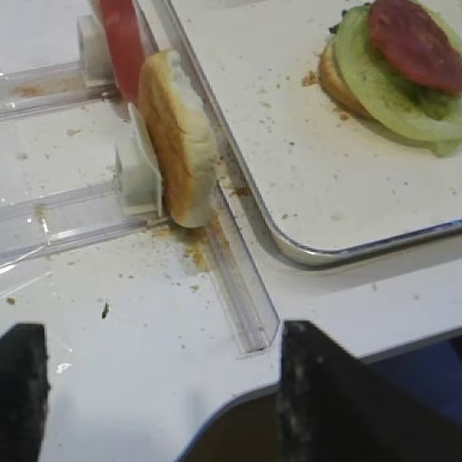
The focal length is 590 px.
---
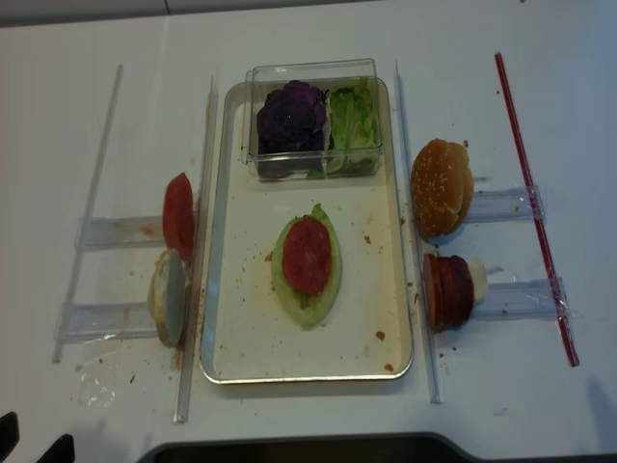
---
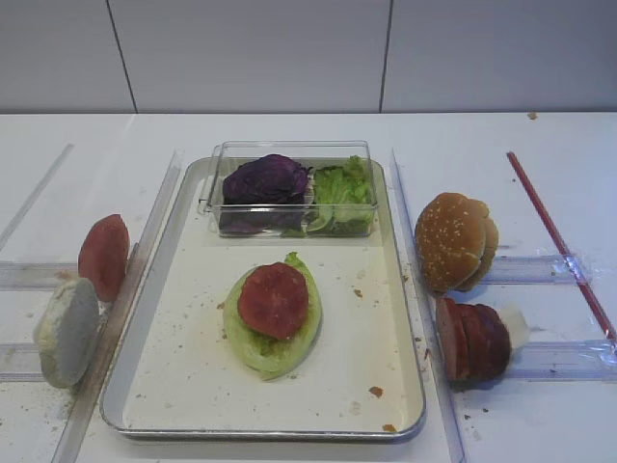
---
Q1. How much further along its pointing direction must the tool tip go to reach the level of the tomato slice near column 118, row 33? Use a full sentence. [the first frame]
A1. The gripper's remaining advance to be level with the tomato slice near column 118, row 33 is 22.9 cm.

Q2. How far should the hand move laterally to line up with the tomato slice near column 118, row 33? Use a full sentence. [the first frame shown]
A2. Seen from the wrist camera, the tomato slice near column 118, row 33 is offset from the fingertips by 2.1 cm left.

